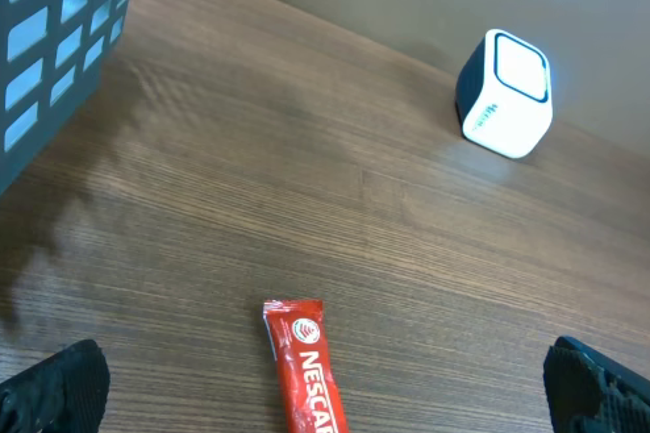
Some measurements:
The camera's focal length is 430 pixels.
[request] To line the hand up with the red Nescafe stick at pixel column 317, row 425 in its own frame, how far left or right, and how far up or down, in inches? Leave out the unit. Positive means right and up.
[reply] (-0.2, -3.8)
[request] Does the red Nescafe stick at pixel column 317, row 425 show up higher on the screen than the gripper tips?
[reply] no
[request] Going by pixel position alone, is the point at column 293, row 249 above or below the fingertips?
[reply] above
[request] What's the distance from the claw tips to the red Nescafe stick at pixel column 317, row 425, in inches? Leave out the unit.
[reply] 4.4
